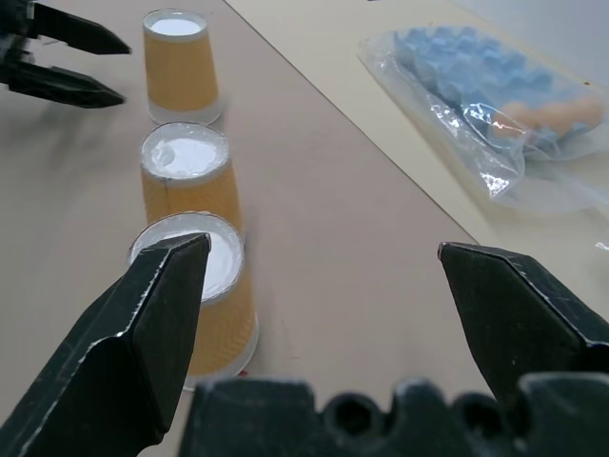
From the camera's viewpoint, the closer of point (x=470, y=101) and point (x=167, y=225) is point (x=167, y=225).
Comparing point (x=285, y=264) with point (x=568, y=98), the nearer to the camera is point (x=285, y=264).
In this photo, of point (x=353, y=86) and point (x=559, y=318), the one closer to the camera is point (x=559, y=318).
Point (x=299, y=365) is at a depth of 23.9 centimetres.
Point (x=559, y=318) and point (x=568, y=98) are 46.3 centimetres apart.
